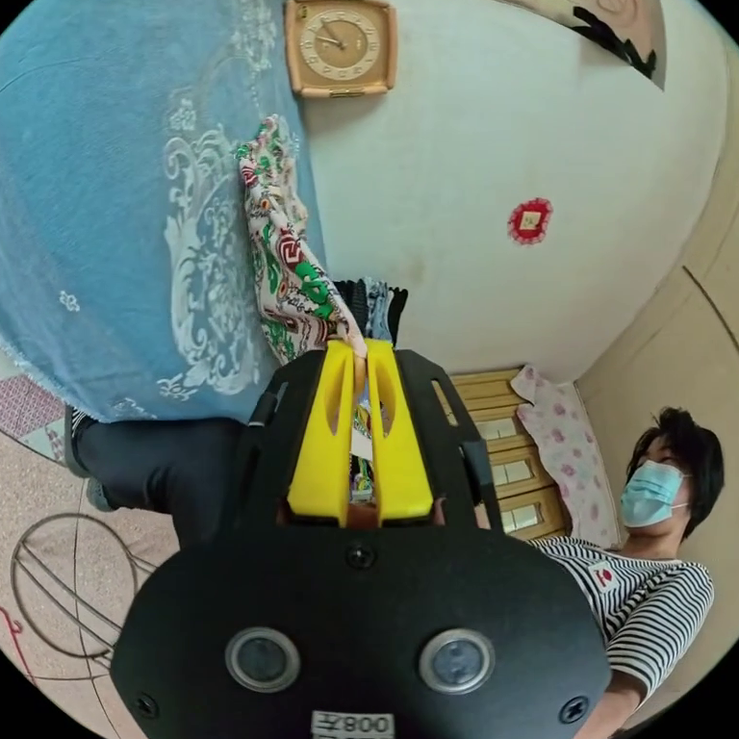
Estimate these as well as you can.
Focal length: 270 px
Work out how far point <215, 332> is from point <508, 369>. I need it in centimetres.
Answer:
246.7 cm.
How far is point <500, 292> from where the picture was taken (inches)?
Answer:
59.7 in.
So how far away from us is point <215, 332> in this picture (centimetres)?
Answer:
28.0 cm.
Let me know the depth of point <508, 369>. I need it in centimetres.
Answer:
227.6 cm.
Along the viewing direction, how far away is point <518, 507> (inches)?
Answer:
67.1 in.
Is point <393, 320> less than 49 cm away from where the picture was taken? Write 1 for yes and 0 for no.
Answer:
0
